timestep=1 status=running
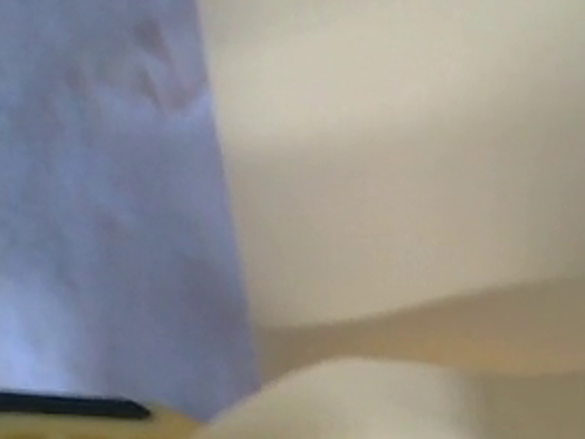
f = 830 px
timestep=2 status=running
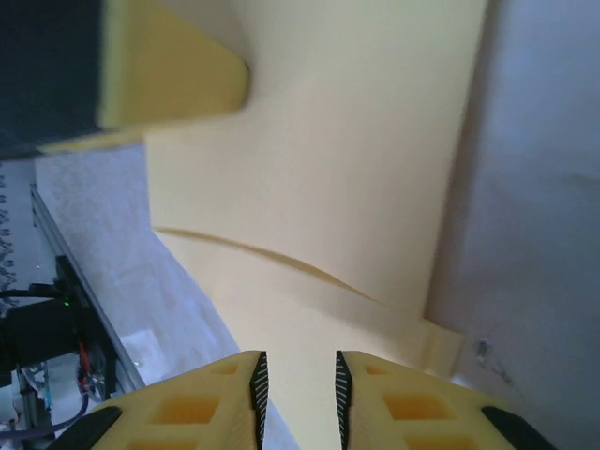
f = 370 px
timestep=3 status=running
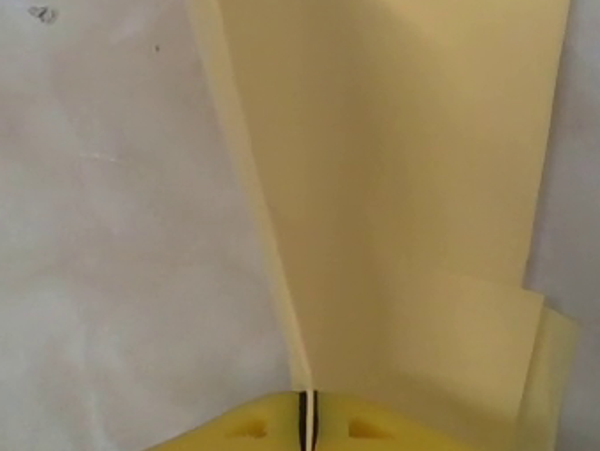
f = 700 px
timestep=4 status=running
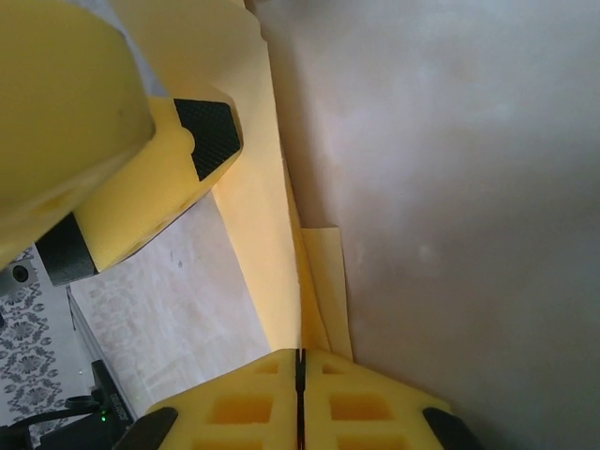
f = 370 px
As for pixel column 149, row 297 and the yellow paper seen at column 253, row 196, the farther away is pixel column 149, row 297.
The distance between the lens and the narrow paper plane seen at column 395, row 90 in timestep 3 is 11.7 centimeters.
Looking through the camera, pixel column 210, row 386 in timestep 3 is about 10.6 centimeters away.
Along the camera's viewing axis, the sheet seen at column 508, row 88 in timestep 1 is 10.6 centimeters out.
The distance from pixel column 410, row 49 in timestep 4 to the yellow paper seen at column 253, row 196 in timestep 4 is 5.5 centimeters.
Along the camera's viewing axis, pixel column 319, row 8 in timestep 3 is 12.2 centimeters out.
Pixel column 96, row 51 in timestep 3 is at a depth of 12.3 centimeters.
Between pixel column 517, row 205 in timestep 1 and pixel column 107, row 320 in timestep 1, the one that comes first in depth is pixel column 517, row 205 in timestep 1.
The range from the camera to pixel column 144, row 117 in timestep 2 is 9.2 centimeters.
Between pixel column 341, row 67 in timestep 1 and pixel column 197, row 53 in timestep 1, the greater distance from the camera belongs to pixel column 197, row 53 in timestep 1.
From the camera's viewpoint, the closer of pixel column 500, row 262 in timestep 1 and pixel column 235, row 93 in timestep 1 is pixel column 500, row 262 in timestep 1.
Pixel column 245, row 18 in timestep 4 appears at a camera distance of 9.0 centimeters.
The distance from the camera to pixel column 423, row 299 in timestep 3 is 10.8 centimeters.
